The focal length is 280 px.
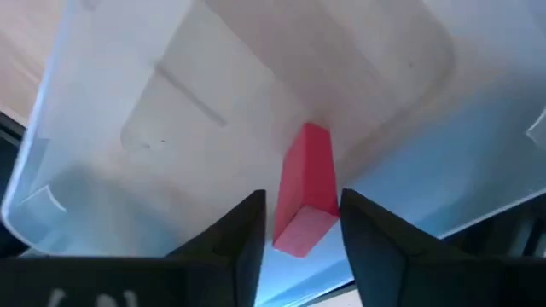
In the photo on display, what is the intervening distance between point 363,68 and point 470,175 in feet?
0.303

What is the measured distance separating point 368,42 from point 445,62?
3.7 cm

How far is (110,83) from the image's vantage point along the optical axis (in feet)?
0.516

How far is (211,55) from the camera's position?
0.138 meters

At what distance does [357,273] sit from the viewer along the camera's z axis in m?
0.087

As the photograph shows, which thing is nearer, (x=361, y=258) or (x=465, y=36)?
(x=361, y=258)

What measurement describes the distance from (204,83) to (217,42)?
23 millimetres

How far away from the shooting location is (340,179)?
174mm

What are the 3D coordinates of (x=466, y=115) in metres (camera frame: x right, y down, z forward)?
(0.095, -0.020, 0.140)

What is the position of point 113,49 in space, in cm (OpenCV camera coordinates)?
(-8.5, -5.6, 14.4)

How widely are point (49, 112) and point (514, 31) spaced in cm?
25.0

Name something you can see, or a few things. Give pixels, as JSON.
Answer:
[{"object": "red bar block", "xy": [305, 189]}]

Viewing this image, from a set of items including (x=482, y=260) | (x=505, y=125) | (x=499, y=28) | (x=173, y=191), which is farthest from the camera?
(x=173, y=191)

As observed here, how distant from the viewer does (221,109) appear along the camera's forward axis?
155 mm

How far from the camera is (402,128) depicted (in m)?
0.148

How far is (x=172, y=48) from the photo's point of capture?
5.46 inches

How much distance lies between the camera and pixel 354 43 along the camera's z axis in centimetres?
12.6

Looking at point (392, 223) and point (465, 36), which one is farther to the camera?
point (465, 36)
